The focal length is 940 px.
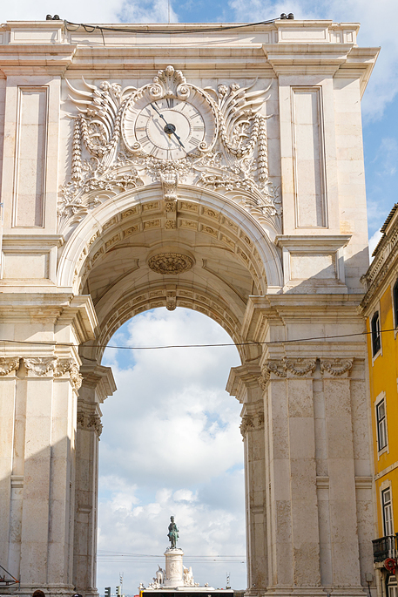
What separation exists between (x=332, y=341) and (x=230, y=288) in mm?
12238

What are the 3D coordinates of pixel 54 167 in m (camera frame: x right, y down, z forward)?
(-5.06, -4.57, 32.56)

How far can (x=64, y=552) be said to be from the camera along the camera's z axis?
29.1 meters

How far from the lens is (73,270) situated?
104ft

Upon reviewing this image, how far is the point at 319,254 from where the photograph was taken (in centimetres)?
3186

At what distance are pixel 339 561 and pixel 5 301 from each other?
13413 mm

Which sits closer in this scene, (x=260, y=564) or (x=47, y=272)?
(x=47, y=272)

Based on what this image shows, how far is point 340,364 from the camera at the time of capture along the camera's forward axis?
3063 cm

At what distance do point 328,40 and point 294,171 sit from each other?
5.26 m

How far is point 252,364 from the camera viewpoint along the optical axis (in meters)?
40.7

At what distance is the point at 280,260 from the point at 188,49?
8.56 meters

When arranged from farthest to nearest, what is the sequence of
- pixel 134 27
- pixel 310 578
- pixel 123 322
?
pixel 123 322, pixel 134 27, pixel 310 578

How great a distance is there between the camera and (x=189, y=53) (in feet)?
111

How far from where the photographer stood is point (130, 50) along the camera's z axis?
110 ft

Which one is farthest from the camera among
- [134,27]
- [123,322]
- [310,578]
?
[123,322]

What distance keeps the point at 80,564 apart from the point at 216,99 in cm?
1952

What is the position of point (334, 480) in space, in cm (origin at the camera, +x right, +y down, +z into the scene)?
(425, 570, 2967)

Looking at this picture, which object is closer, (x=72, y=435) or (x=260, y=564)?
(x=72, y=435)

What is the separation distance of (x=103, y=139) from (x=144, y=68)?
3.19 meters

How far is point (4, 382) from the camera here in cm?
3024

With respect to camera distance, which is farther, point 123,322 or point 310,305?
point 123,322

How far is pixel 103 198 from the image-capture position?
32549 millimetres

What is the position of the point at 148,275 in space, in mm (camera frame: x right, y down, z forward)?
(-2338, -1050, 43306)
